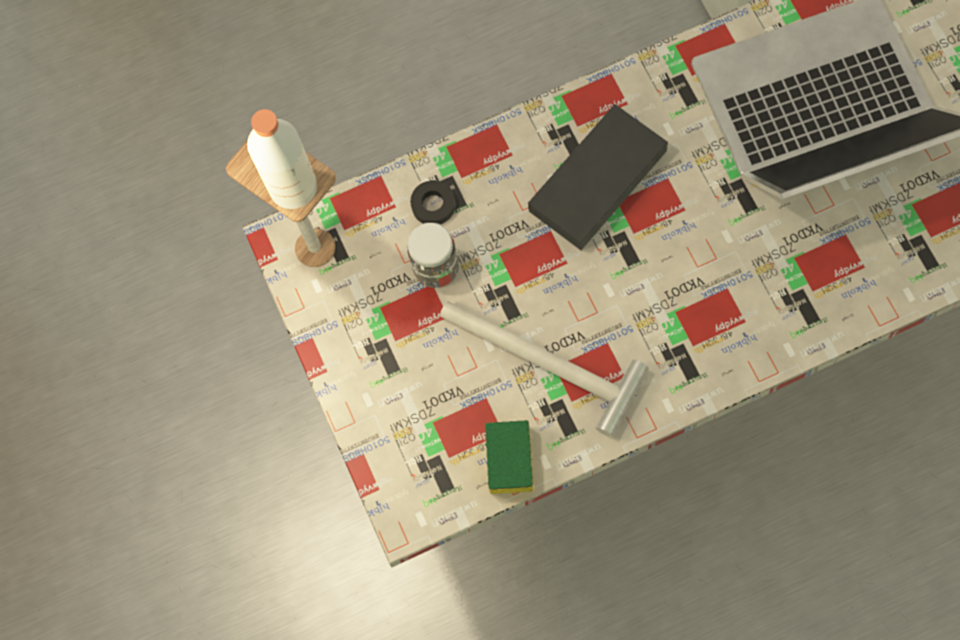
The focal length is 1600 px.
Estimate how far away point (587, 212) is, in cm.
228.5
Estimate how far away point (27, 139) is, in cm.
326.8
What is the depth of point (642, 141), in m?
2.314
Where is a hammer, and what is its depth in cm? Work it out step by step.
Pixel: (558, 366)
Endpoints: (445, 303), (630, 402)
Size in the image = √((630 - 445)² + (402 - 303)²) = 210 px
Actual size ≈ 29.7 cm
Distance = focal length × actual size / size in the image = 1600 × 29.7 / 210 = 226.3 cm
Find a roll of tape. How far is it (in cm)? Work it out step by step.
Pixel: (430, 191)
Endpoints: (410, 202), (454, 202)
Size in the image = 454 - 410 = 44 px
Actual size ≈ 6.4 cm
Distance = focal length × actual size / size in the image = 1600 × 6.4 / 44 = 232.7 cm
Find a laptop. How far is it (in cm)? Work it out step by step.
Pixel: (821, 99)
Endpoints: (722, 133), (914, 66)
Size in the image = √((914 - 722)² + (133 - 66)²) = 203 px
Actual size ≈ 30.0 cm
Distance = focal length × actual size / size in the image = 1600 × 30.0 / 203 = 236.5 cm
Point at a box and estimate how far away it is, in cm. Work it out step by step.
Pixel: (597, 176)
Endpoints: (552, 229), (643, 124)
Size in the image = √((643 - 552)² + (229 - 124)²) = 139 px
Actual size ≈ 20.8 cm
Distance = focal length × actual size / size in the image = 1600 × 20.8 / 139 = 239.4 cm
